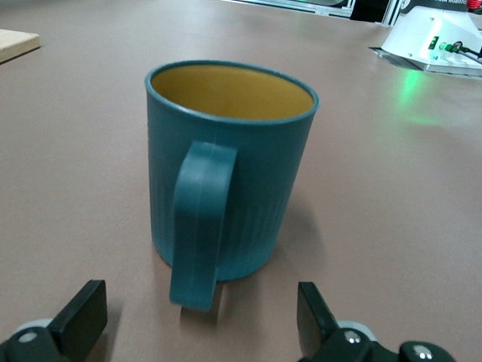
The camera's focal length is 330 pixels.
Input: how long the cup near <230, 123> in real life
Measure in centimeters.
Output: 11.7 centimetres
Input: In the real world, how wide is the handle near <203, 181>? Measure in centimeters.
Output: 1.7 centimetres
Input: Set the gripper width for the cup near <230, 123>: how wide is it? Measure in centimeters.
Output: 6.9 centimetres
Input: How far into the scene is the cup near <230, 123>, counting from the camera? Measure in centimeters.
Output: 12.0 centimetres
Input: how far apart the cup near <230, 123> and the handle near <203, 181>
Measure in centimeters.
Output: 2.4 centimetres
